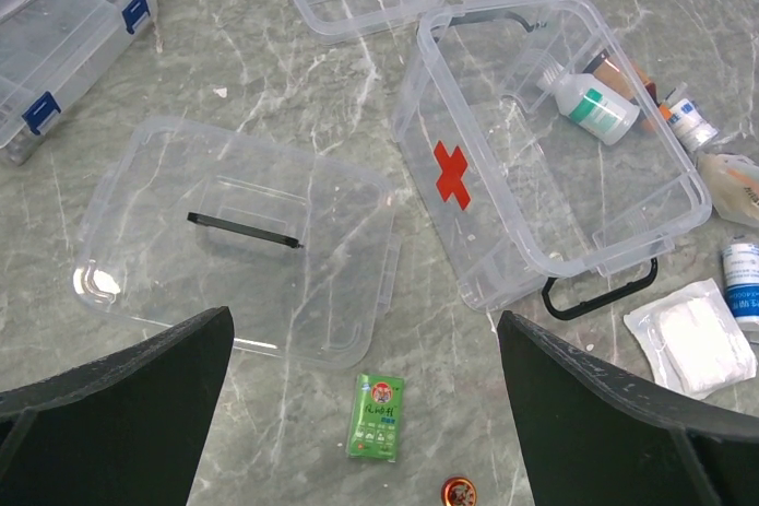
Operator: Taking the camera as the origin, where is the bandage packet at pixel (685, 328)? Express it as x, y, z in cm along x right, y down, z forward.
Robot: (27.6, 5.7, 42.6)
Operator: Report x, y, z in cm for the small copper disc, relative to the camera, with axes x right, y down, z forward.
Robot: (5.7, 17.0, 34.7)
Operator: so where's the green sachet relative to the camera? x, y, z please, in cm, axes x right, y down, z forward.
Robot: (-0.5, 10.1, 34.1)
